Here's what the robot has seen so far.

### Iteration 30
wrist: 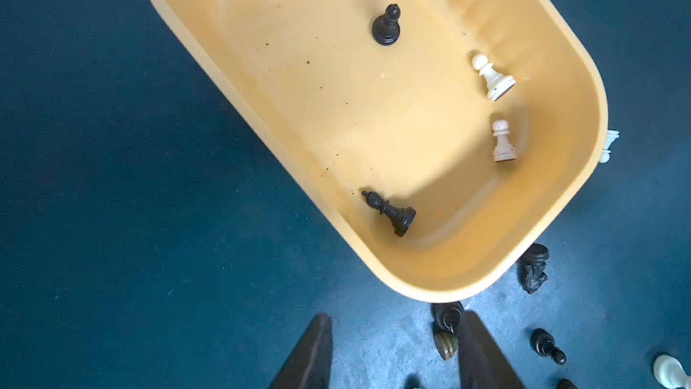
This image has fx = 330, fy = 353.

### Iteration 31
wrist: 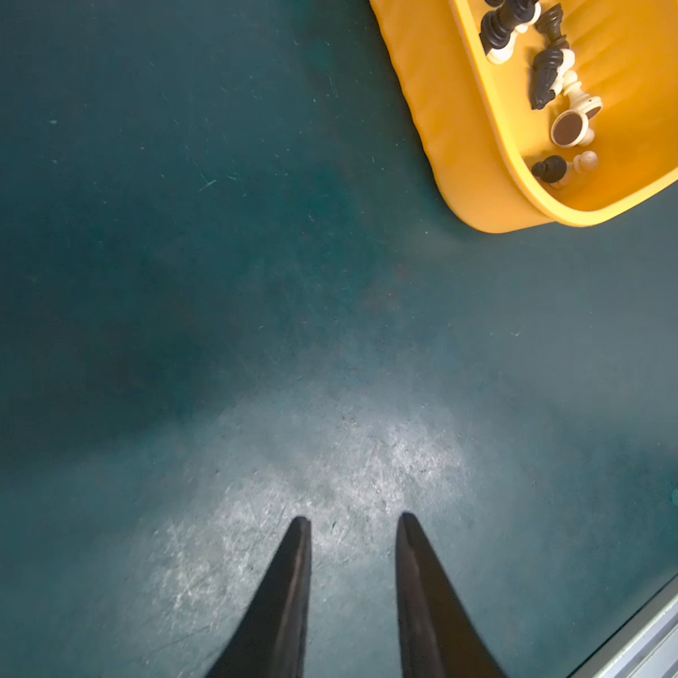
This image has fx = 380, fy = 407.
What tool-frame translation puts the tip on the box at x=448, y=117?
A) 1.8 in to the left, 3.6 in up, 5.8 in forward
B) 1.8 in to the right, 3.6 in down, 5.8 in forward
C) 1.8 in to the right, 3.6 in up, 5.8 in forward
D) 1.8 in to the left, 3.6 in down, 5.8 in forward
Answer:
C
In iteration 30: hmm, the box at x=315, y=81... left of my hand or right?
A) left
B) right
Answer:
A
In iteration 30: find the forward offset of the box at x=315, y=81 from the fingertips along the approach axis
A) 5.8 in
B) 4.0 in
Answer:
A
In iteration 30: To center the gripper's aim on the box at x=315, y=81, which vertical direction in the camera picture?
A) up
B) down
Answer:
A
